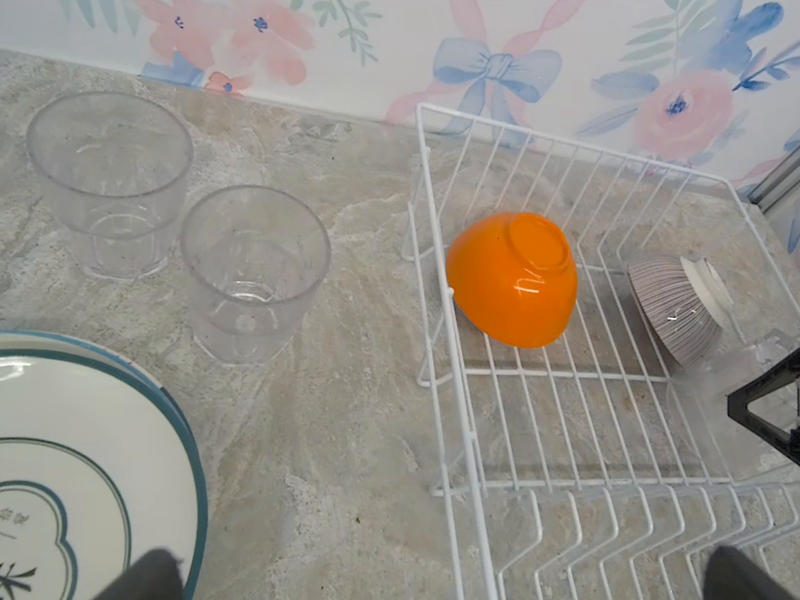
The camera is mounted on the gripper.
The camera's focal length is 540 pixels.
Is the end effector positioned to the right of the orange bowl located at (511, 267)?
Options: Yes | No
No
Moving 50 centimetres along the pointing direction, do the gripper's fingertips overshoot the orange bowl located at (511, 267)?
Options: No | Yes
Yes
